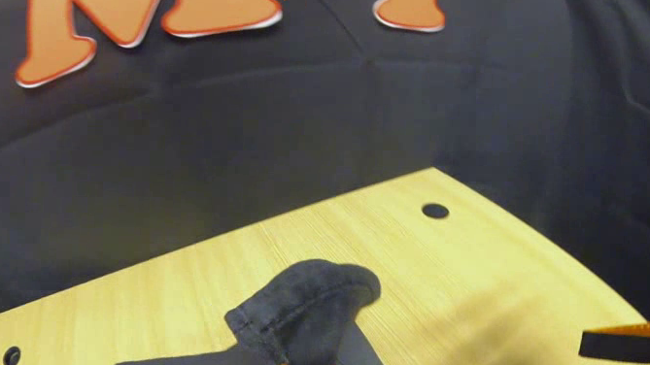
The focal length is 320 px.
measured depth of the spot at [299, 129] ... 56.1 cm.
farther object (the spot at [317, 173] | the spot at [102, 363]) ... The spot at [317, 173].
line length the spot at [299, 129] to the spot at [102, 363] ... 57.6 cm.
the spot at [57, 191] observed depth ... 40.7 cm.
